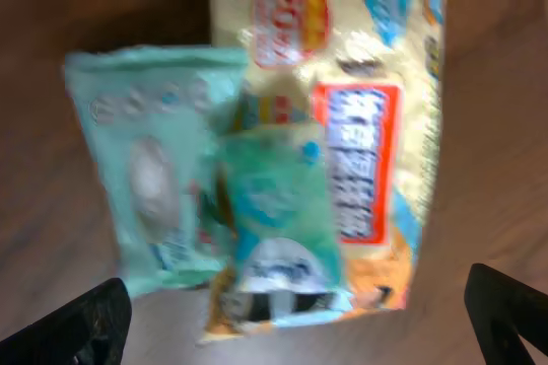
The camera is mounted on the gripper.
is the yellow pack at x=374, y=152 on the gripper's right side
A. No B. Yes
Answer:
B.
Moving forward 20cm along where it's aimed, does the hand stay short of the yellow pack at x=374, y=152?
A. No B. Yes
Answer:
A.
